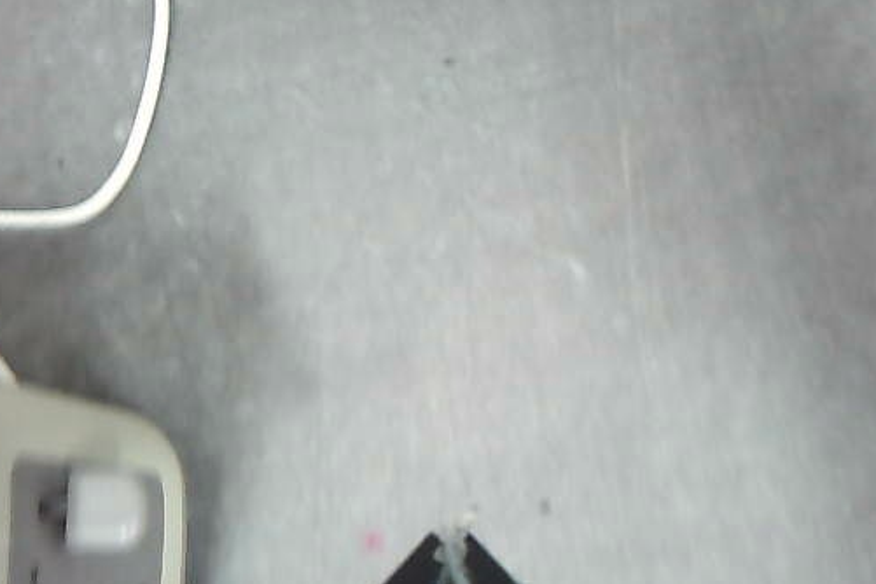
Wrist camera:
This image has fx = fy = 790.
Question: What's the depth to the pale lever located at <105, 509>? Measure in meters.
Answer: 0.269 m

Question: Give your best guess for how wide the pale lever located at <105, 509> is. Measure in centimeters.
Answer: 2.7 cm

